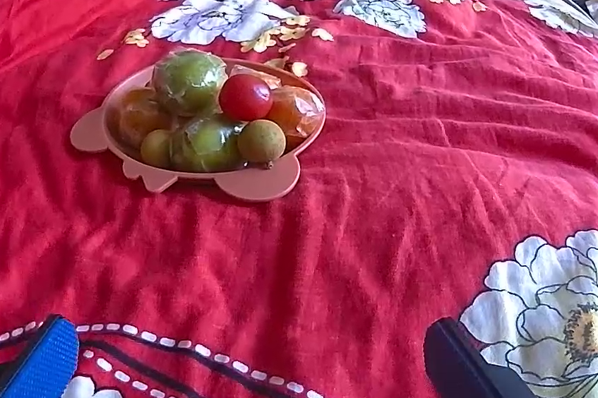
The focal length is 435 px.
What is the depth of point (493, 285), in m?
0.175
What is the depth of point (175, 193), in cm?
24.1
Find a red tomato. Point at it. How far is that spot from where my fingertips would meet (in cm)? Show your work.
Where the fingertips would meet: at (253, 321), depth ≈ 12.9 cm
Red tomato: at (246, 96), depth ≈ 23.6 cm
Forward = object depth - fingertip depth = 23.6 - 12.9 = 10.7 cm
Right of the fingertips ≈ -0.3 cm
Down from the fingertips ≈ -9.5 cm
Straight-line distance = sqrt(forward^2 + right^2 + down^2) = sqrt(10.7^2 + (-0.3)^2 + (-9.5)^2) = 14.3 cm
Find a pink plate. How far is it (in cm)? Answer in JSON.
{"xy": [256, 182], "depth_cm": 23.2}
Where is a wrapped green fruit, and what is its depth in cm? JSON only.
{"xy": [189, 80], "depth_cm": 24.7}
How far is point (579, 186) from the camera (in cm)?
21.8
